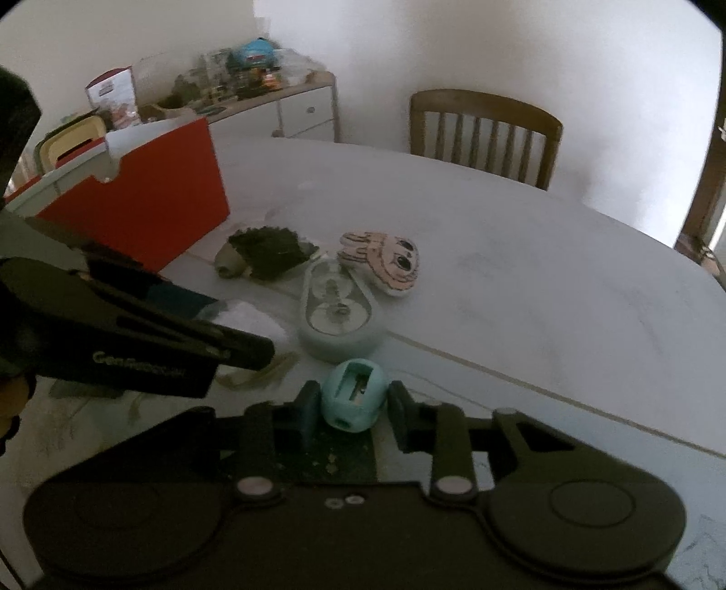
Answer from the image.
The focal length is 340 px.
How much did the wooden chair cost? I can't tell the chair's price from a photo.
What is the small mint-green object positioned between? The two gripper jaws
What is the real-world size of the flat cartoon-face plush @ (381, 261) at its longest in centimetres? 5.5 centimeters
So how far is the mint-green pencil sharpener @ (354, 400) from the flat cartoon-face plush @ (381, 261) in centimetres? 10.4 centimeters
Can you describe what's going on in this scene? A dark gripper reaches over a pale, marble-look table with several small objects grouped on it, and another black mechanical arm comes in from the left. A red box stands on the left side of the table. Behind it are a wooden chair, a white wall and a cluttered cabinet.
